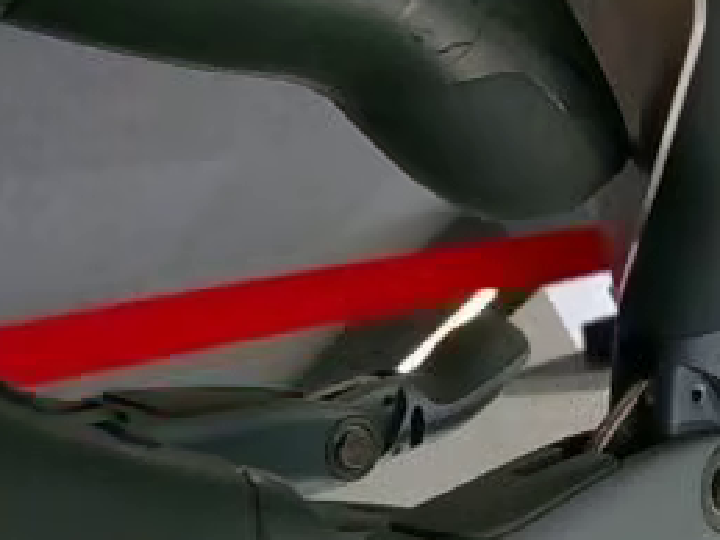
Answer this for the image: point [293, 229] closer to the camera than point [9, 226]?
no
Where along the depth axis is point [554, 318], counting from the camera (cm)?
334 centimeters
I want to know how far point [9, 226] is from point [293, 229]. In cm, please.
78 centimeters
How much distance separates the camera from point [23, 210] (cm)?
241 centimeters
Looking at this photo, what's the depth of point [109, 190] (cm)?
249 centimeters
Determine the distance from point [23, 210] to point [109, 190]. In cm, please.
16 centimeters
